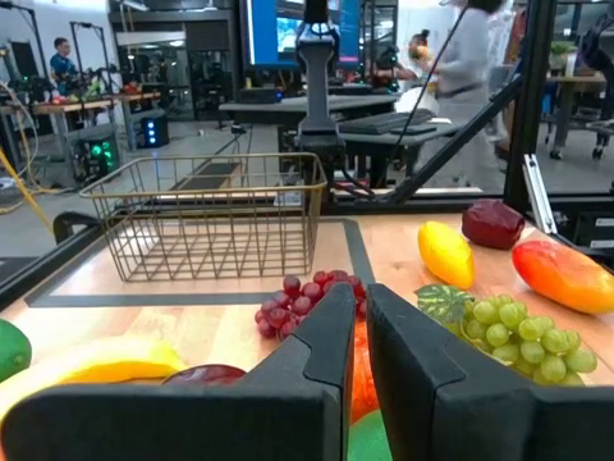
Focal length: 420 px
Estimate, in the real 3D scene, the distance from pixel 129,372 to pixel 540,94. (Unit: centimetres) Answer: 72.0 centimetres
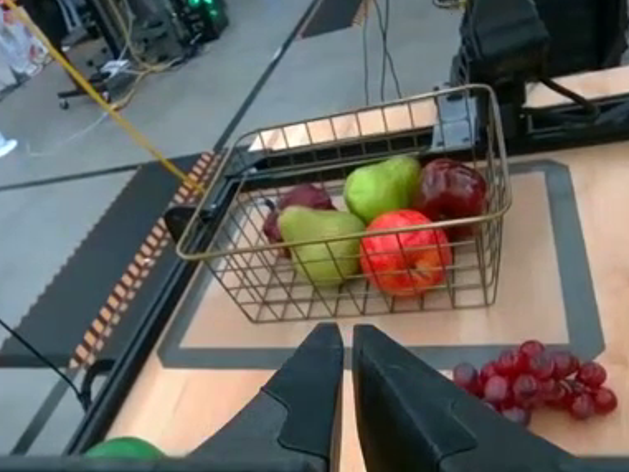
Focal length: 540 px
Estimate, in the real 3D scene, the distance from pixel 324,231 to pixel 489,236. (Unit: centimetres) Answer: 15.7 centimetres
